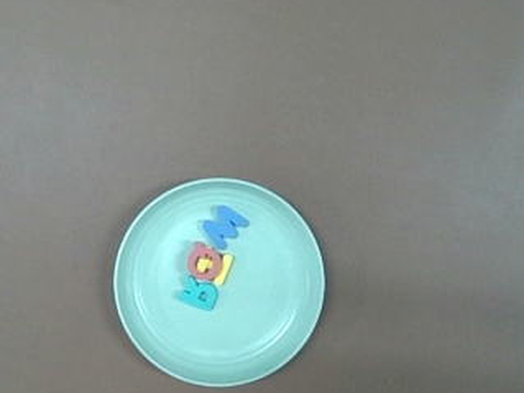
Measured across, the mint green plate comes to 200 mm.
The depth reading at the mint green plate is 626 mm.
